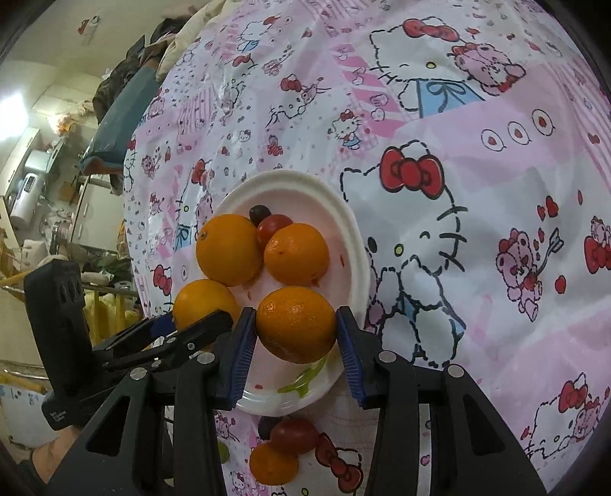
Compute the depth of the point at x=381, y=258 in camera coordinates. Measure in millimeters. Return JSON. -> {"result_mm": 133}
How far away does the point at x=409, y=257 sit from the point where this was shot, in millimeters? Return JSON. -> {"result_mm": 118}
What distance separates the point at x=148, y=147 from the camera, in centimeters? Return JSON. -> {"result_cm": 37.8}
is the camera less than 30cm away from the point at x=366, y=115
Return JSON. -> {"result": true}
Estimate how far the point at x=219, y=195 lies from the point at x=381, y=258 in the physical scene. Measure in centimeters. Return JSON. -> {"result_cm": 19.2}
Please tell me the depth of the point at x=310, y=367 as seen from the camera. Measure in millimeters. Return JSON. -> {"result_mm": 150}
